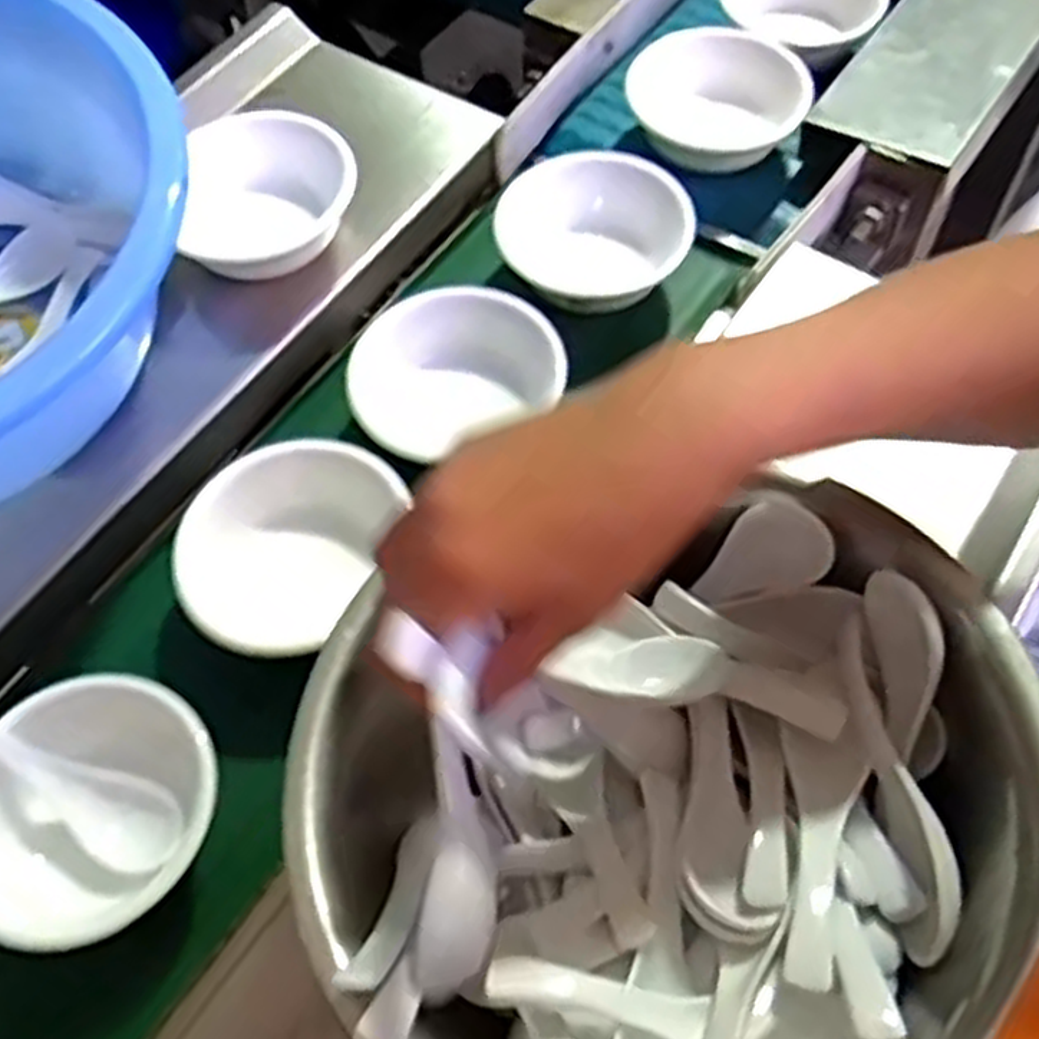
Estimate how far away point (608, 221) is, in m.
0.605
